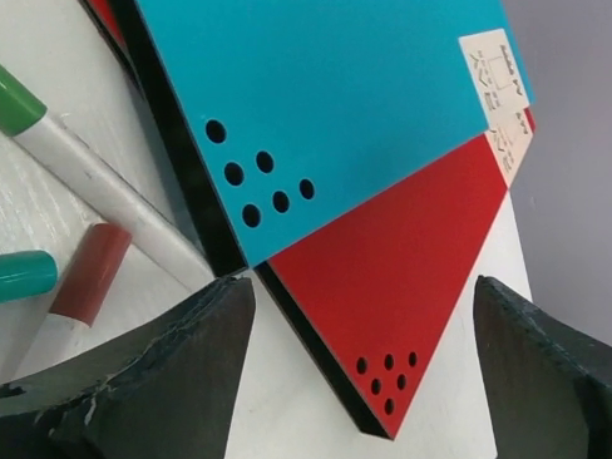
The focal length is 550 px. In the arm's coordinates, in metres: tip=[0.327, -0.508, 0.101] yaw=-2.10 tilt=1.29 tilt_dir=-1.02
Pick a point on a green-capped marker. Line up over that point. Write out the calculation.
Green-capped marker: pixel (63, 154)
Spot straight below the gripper: (170, 290)
Gap right in the picture ≈ -0.044 m
Gap up in the picture ≈ 0.038 m
Picture right, in the arm's axes = (cos(yaw), sin(yaw)) = (cos(-2.10), sin(-2.10)) = (-0.505, -0.863)
Picture up, in the arm's axes = (-sin(yaw), cos(yaw)) = (0.863, -0.505)
Move = gap right × picture right + gap up × picture up = -0.044 × (-0.505, -0.863) + 0.038 × (0.863, -0.505) = (0.055, 0.019) m
Goal = tip + move = (0.327, -0.508) + (0.055, 0.019) = (0.382, -0.489) m
Length of the move = √(0.055² + 0.019²) = 0.058 m
Lined up before the move (within 0.02 m)? 0.058 ≥ 0.02, so no
